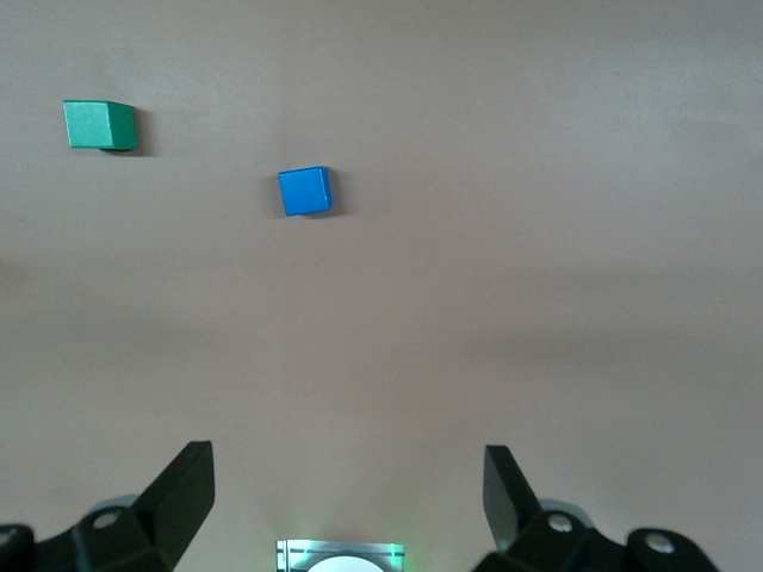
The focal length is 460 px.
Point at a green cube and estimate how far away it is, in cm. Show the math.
Location: (99, 124)
Endpoints: (100, 100), (100, 148)
Span in the image = 148 - 100 = 48 px
True span ≈ 4.9 cm
Distance from the camera = focal length × true span / span in the image = 460 × 4.9 / 48 = 47.0 cm
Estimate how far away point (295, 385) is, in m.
0.628
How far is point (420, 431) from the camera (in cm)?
64.7
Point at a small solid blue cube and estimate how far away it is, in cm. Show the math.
Location: (305, 187)
Endpoints: (282, 195), (329, 187)
Span in the image = √((329 - 282)² + (195 - 187)²) = 48 px
True span ≈ 5.4 cm
Distance from the camera = focal length × true span / span in the image = 460 × 5.4 / 48 = 51.8 cm
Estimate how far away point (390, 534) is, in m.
0.693
